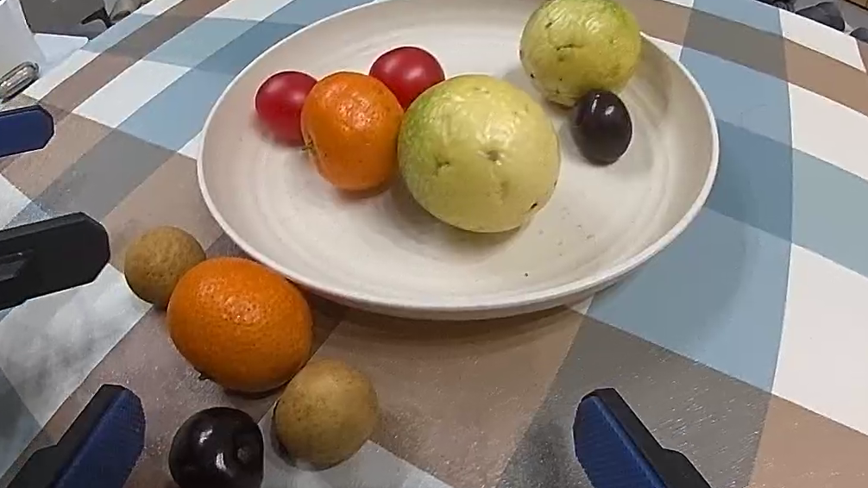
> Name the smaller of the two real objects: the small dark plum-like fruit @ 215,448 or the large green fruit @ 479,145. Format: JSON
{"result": "small dark plum-like fruit"}
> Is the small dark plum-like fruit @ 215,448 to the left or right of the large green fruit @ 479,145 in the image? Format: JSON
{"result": "left"}
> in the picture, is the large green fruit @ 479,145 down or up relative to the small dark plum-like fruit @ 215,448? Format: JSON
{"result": "up"}
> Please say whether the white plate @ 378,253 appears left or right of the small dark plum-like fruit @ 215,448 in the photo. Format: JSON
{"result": "right"}
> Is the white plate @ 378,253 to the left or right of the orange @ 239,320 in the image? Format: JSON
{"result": "right"}
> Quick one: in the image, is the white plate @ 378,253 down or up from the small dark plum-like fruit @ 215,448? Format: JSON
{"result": "up"}
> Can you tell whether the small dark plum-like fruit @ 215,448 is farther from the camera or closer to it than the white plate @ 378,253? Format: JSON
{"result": "closer"}
